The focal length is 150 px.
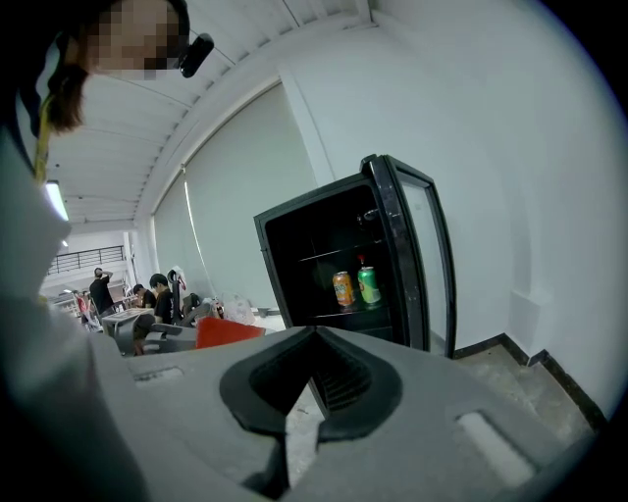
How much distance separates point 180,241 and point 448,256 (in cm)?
275.4

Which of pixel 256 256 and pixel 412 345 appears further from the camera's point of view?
pixel 256 256

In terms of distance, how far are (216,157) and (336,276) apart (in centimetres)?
172.7

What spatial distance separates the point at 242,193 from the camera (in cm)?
116.2

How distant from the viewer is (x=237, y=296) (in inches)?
52.95

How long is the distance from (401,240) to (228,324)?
30.5 cm

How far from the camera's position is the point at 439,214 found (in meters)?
0.437

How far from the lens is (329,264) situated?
65.0 cm

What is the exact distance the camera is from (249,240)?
1.196m

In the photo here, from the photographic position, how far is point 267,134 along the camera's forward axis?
1008mm

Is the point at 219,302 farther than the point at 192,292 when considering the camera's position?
No

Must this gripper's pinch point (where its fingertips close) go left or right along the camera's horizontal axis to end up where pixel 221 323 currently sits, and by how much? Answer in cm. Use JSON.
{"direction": "left", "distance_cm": 8.9}

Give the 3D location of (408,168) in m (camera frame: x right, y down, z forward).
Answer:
(0.233, -0.209, 0.307)

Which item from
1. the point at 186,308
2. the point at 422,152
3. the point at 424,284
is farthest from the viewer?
the point at 186,308

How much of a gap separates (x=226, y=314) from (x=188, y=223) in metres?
1.265

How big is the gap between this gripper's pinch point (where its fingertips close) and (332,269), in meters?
0.548

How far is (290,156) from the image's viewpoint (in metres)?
0.963

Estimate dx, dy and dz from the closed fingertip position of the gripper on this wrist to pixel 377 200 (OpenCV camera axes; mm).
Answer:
(143, -166, 198)

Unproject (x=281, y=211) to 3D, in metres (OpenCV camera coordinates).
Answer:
(-0.095, -0.112, 0.396)

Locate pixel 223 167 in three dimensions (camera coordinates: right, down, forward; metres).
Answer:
(-0.914, -0.839, 1.217)

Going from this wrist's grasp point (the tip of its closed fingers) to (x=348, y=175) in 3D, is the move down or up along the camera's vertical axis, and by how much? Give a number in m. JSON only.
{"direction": "up", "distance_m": 0.436}

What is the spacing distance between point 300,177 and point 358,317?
928 millimetres

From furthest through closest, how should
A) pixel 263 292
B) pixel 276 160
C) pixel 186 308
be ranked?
pixel 186 308 > pixel 263 292 > pixel 276 160

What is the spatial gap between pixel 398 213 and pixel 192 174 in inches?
88.86

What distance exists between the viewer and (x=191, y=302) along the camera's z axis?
5.379 feet

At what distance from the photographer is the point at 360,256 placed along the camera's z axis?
1.740 ft

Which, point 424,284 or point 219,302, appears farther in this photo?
point 219,302
